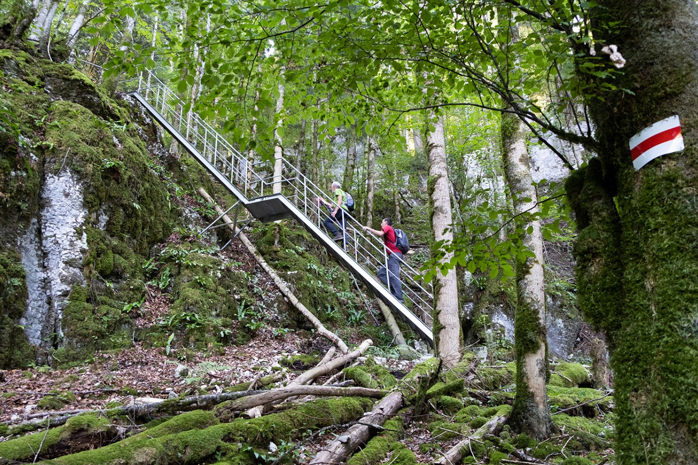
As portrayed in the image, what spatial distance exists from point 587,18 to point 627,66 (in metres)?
0.46

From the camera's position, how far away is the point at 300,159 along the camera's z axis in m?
16.6

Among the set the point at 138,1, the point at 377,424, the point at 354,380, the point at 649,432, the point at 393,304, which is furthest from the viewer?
the point at 393,304

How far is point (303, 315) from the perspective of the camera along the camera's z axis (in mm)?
9689

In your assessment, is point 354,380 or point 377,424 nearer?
point 377,424

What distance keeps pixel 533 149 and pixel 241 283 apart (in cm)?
1752

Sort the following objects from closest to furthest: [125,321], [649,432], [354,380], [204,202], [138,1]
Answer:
[649,432] < [138,1] < [354,380] < [125,321] < [204,202]

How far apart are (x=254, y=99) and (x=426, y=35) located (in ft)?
4.52

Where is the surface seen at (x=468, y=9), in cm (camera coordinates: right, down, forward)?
(83, -155, 281)

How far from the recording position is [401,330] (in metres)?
11.7

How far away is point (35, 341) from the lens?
5781 millimetres

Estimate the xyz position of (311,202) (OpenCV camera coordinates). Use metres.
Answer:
(-0.99, -0.81, 10.87)

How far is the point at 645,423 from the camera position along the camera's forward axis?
1.47 metres

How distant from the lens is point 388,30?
3058mm

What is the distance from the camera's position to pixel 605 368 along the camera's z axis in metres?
7.60

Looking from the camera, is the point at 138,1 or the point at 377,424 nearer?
the point at 138,1

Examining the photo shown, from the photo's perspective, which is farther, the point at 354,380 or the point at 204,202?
the point at 204,202

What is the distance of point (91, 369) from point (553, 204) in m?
6.09

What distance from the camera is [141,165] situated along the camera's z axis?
9087mm

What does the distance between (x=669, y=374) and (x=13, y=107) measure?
9.39 m

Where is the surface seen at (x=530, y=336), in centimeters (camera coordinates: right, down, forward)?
(181, 104, 401)

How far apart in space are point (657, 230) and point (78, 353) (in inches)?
274

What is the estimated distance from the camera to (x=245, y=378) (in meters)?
5.81
